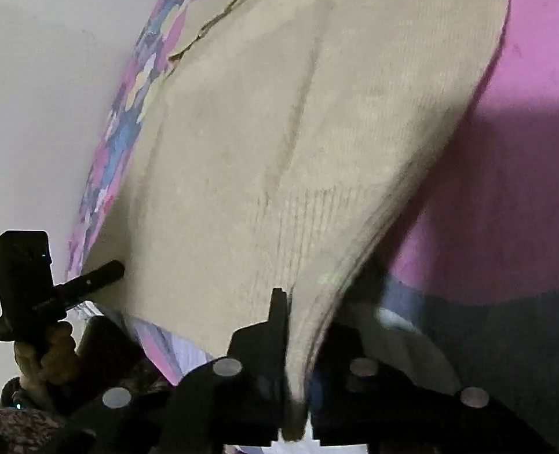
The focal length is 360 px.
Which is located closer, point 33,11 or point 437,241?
point 437,241

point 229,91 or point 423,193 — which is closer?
point 423,193

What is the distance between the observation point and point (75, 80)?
1135mm

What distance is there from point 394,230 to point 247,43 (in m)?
0.22

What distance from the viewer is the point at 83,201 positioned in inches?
41.10

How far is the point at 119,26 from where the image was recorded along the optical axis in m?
1.14

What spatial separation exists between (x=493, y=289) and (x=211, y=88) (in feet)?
0.90

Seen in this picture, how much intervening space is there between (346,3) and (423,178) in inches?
5.15

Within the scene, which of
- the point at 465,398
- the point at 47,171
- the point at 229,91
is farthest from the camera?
the point at 47,171

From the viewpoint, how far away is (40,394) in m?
0.30

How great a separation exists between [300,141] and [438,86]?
0.234 feet

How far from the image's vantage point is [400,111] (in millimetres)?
123

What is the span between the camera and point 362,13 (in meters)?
0.16

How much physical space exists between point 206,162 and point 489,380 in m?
0.22

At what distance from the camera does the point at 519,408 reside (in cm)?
7.2

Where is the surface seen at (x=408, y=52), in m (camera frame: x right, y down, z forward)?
(0.053, -0.071, 0.127)

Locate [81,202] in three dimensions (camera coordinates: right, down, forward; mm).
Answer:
(-684, -75, 1098)

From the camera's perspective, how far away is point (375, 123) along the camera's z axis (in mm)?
130

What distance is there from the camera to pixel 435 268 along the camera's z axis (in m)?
0.11

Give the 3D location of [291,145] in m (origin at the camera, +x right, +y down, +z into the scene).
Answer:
(0.006, -0.041, 0.176)

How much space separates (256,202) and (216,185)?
0.05 metres

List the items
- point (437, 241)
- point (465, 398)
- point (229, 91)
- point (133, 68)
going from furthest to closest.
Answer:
1. point (133, 68)
2. point (229, 91)
3. point (437, 241)
4. point (465, 398)
